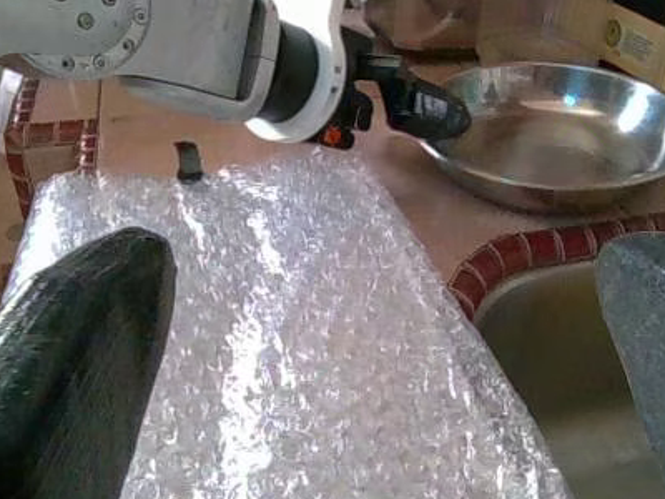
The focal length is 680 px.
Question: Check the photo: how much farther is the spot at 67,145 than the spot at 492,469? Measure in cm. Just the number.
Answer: 22.7

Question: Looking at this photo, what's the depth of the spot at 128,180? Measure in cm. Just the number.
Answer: 36.9

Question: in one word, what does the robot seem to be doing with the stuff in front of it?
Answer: packing

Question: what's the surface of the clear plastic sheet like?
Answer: it's shiny and covered in little raised bubbles.

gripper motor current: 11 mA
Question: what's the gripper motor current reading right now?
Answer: the gripper motor current is 11 mA.

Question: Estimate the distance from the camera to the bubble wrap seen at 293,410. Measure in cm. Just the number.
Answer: 23.1

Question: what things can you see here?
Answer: there's a sheet of bubble wrap, a shiny metal bowl, a robot arm, dark gripper fingers, and a sink edged with red tiles on a counter.

